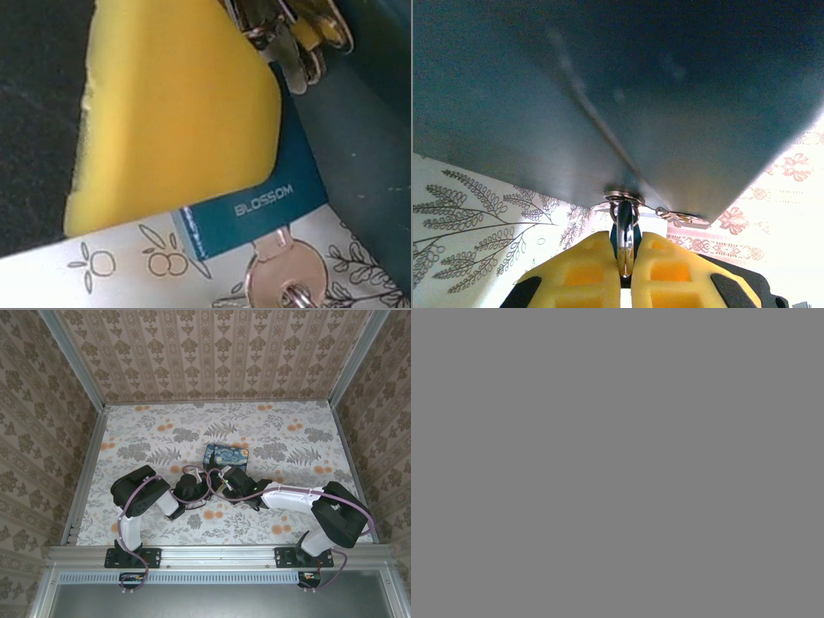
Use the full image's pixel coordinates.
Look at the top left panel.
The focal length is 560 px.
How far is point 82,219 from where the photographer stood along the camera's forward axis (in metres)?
0.053

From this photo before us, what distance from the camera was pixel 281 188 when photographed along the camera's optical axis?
85 millimetres

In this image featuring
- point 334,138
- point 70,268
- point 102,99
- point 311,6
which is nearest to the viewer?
point 102,99

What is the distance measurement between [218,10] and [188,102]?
12 millimetres

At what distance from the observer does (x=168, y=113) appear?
61 millimetres

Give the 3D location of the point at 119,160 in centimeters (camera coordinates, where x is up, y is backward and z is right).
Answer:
(-0.1, -5.5, -0.8)

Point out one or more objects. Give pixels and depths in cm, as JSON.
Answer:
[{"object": "padlock", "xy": [245, 214], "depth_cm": 8.3}, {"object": "silver key", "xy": [285, 282], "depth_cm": 12.8}]

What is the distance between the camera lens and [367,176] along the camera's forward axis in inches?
3.99

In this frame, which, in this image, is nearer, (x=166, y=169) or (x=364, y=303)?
(x=166, y=169)

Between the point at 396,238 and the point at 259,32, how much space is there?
0.049 metres

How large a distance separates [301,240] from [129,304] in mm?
42

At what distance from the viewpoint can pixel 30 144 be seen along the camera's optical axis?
5.1 cm

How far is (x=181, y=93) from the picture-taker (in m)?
0.062

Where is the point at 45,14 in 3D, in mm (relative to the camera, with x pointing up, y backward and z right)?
(13, -52, -15)

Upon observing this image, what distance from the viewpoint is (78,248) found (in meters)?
0.126

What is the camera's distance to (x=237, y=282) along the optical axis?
0.419 ft

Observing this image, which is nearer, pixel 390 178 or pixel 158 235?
pixel 390 178

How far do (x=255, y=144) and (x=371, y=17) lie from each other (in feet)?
0.073
